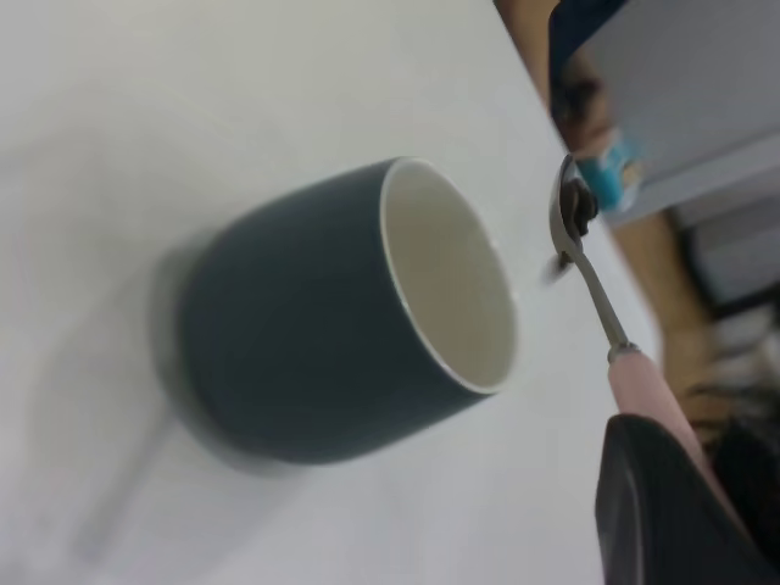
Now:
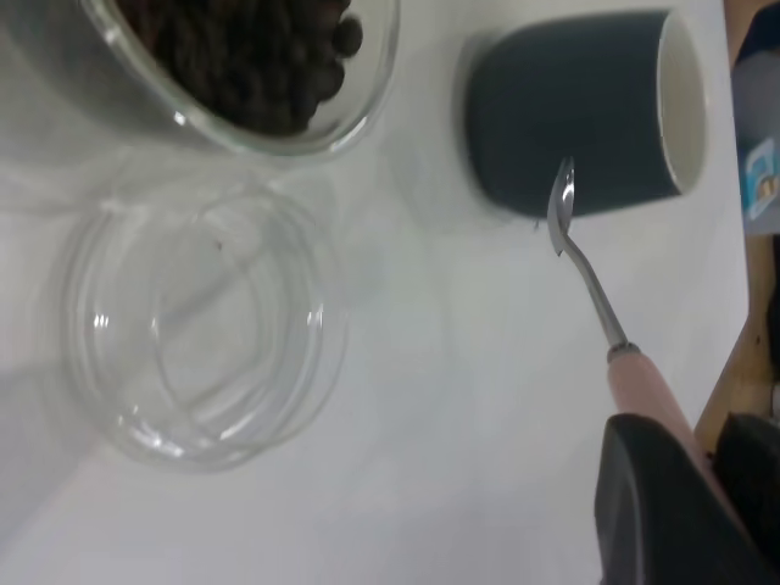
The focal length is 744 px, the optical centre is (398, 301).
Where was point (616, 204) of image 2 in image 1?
[420, 422]
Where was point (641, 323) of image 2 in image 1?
[544, 434]
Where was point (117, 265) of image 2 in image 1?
out of view
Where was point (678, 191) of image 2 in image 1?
[485, 395]
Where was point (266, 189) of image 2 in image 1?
out of view
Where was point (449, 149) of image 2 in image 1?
[174, 427]
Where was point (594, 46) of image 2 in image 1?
[303, 244]
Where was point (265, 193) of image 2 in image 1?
out of view
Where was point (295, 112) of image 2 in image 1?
out of view
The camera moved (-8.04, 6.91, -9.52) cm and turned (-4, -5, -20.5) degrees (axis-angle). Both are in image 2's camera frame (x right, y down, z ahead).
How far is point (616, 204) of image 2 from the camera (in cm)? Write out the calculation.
In image 1: (420, 422)
Lens distortion: small
With the camera's turn undone = (420, 422) rotated by (4, 5, 20.5) degrees = (449, 382)
Parallax in y = 382 - 204 = 178 px
Pixels from centre = 382 - 301 = 81 px
Depth = (focal length * move down - pixels from centre * move ahead) / parallax = (744 * 6.91 - 81 * (-9.52)) / 178 = (5141.04 - (-771.12)) / 178 = 5912.16 / 178 = 33.2 cm
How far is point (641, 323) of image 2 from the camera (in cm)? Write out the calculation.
In image 1: (544, 434)
Lens distortion: small
With the camera's turn undone = (544, 434) rotated by (4, 5, 20.5) degrees = (562, 438)
Parallax in y = 438 - 323 = 115 px
Pixels from centre = 438 - 301 = 137 px
Depth = (focal length * move down - pixels from centre * move ahead) / parallax = (744 * 6.91 - 137 * (-9.52)) / 115 = (5141.04 - (-1304.24)) / 115 = 6445.28 / 115 = 56.0 cm
